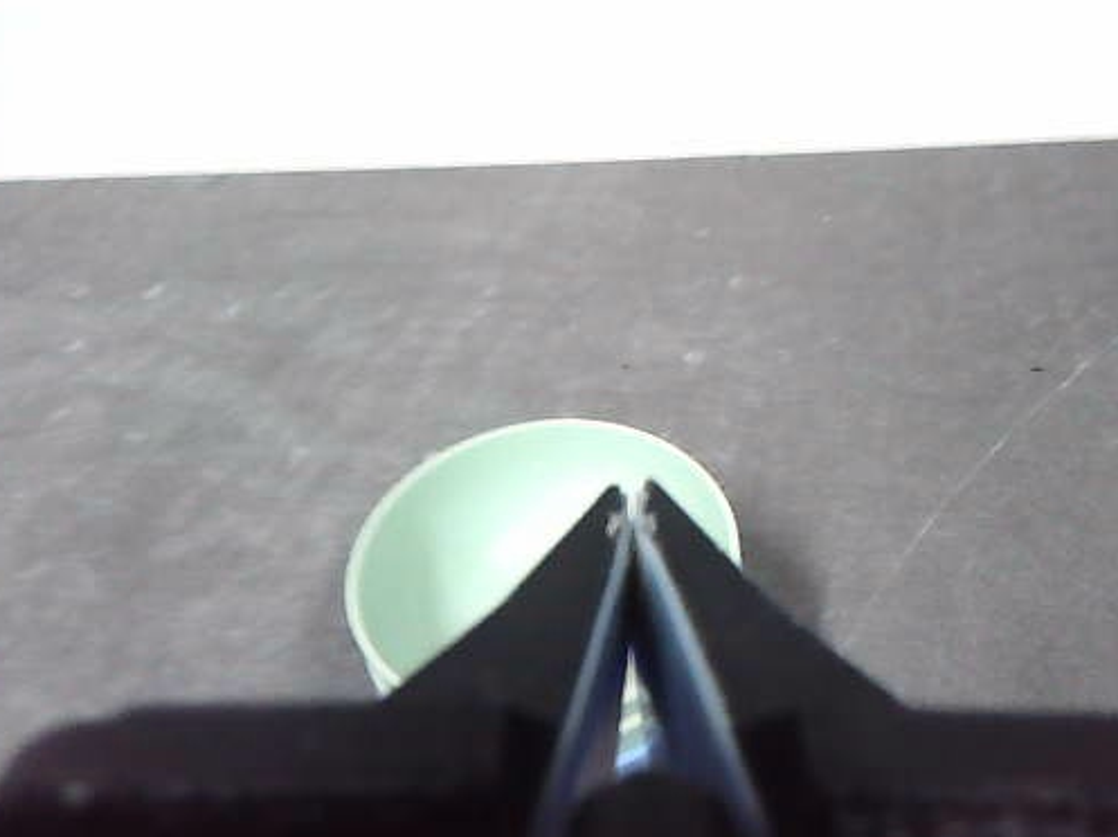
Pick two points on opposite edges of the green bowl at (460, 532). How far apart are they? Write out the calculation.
Physical size ≈ 14.2 cm
Edges: (345, 595), (697, 465)
Apparent size = sqrt((697 - 345)^2 + (595 - 465)^2) = 375 px
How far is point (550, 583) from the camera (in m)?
0.101
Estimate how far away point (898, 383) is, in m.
0.542
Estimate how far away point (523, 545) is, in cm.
44.3
